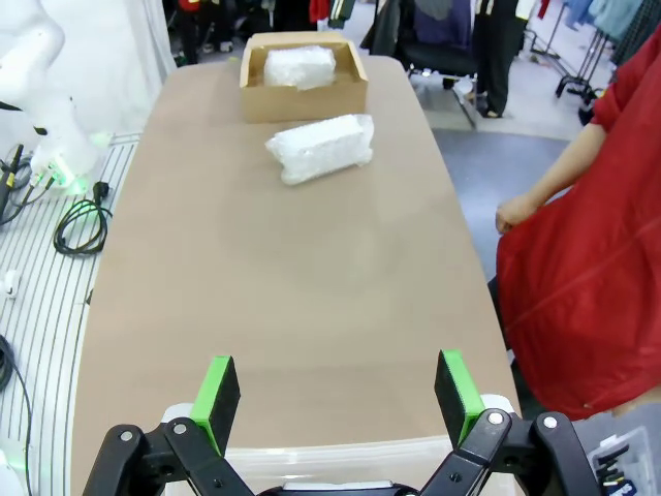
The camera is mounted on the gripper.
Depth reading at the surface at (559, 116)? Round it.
~95 in
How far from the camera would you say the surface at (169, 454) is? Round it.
~3 in
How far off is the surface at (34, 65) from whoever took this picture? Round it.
~20 in
